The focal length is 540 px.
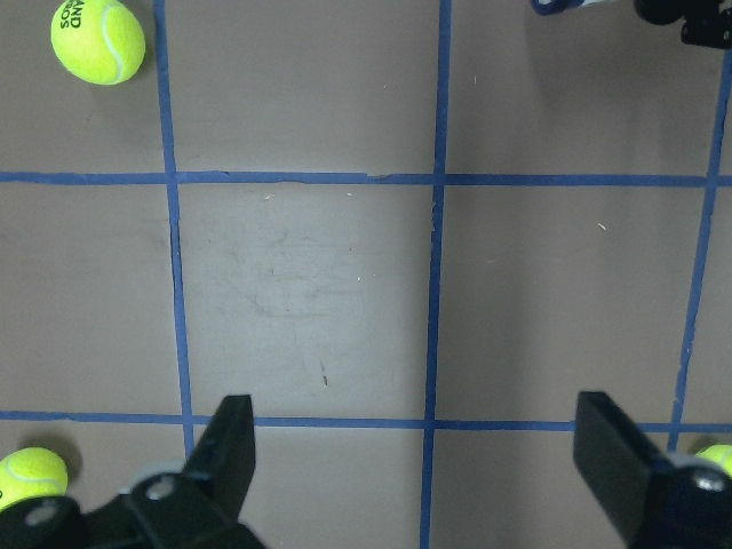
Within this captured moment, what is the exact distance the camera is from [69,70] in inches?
17.02

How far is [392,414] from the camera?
537 millimetres

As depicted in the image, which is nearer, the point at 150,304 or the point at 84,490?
the point at 150,304

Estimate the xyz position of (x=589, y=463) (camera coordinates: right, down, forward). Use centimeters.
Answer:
(5.4, 4.8, 13.4)

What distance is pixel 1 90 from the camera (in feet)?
1.554

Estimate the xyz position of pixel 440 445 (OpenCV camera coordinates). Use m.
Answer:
(0.066, 0.176, 0.543)

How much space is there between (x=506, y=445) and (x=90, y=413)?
1.389 feet

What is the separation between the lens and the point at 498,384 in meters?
0.527

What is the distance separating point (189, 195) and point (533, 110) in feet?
1.044

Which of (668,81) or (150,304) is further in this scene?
(150,304)

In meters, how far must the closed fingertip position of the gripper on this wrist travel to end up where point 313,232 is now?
0.353

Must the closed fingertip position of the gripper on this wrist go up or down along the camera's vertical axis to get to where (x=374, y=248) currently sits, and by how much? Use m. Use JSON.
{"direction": "up", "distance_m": 0.061}

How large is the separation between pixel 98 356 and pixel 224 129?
258mm

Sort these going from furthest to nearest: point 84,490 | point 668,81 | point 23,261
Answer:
1. point 84,490
2. point 23,261
3. point 668,81

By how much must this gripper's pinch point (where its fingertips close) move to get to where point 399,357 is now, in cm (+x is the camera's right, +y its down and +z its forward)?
(1.2, 4.5, 36.4)

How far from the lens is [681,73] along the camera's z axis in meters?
0.458

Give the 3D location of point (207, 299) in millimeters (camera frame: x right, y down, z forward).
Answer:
(-161, 26, 514)

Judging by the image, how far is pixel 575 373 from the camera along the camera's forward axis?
1.717 feet

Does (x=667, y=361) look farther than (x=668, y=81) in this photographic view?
Yes

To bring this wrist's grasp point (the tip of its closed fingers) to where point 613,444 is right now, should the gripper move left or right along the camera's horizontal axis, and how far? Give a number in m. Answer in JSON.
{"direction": "right", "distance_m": 0.042}

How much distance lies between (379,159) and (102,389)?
0.359 meters

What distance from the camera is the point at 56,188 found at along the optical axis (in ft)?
1.616

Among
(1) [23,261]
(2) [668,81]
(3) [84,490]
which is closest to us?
(2) [668,81]

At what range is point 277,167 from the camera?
1.588 feet

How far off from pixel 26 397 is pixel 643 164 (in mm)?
637

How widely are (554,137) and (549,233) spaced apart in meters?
0.086

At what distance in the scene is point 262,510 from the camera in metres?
0.564
